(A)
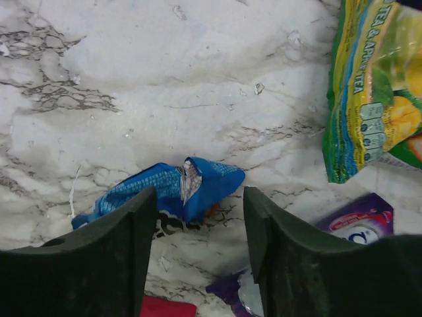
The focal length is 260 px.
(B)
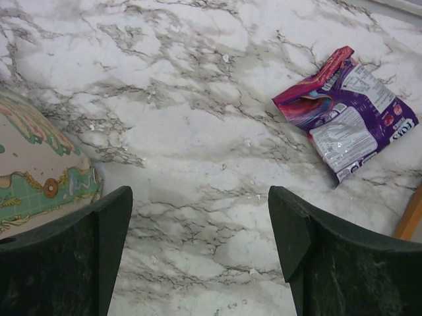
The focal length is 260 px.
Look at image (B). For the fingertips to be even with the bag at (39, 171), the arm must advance 5.6 cm.
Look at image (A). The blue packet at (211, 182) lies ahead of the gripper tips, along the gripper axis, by 0.7 cm.
